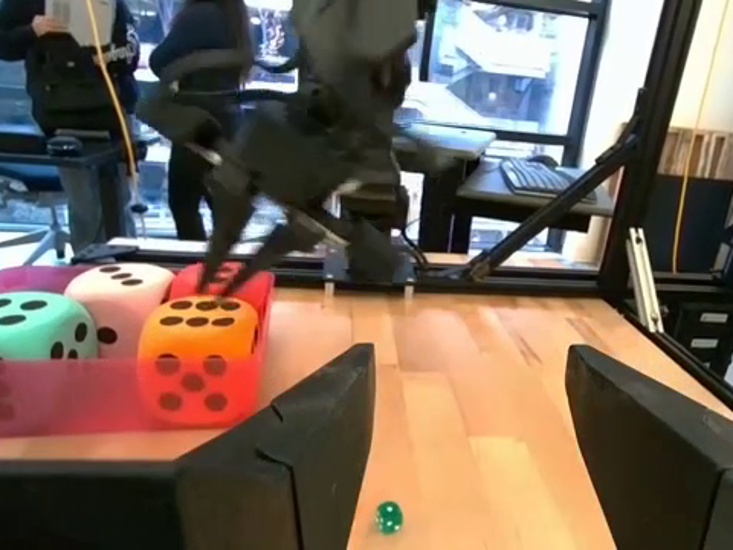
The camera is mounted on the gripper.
How far does the arm still need to advance before the fingertips are even with the red tray at pixel 61,397?
=> Roughly 20.0 cm.
How far does the arm still need to advance before the fingertips are even with the small green die at pixel 388,511?
=> Roughly 15.9 cm.
Where is the red tray at pixel 61,397 vertically relative to where my hand is pointing, in the wrist camera image?
=> 14.2 cm down.
pointing at the small green die at pixel 388,511: required horizontal and vertical move
=> 3.3 cm left, 20.1 cm down.
